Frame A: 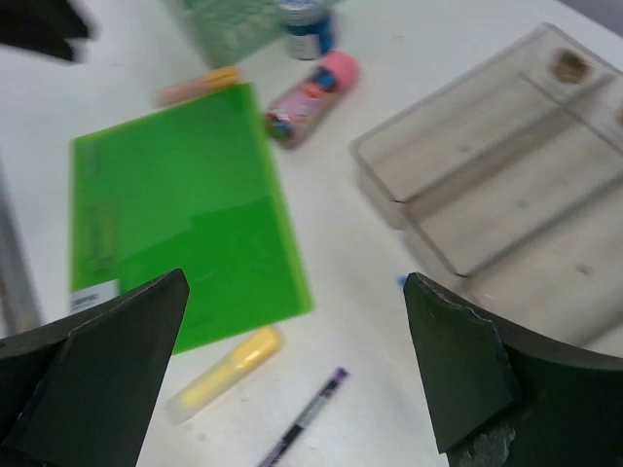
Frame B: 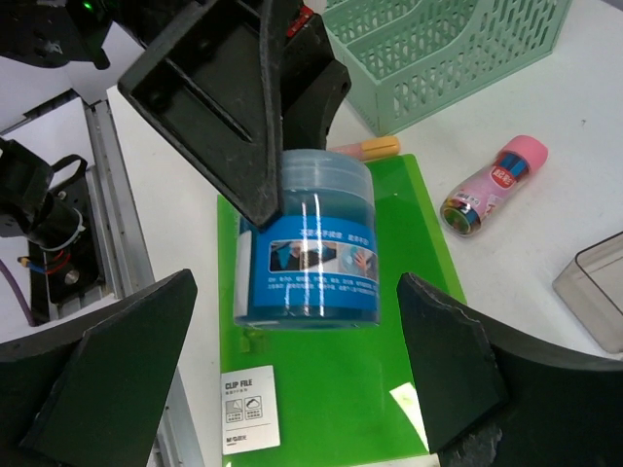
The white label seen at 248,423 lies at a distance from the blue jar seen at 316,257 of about 26.3 cm.
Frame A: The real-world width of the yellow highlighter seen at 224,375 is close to 2.4 cm.
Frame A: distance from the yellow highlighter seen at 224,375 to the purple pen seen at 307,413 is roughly 8.0 cm
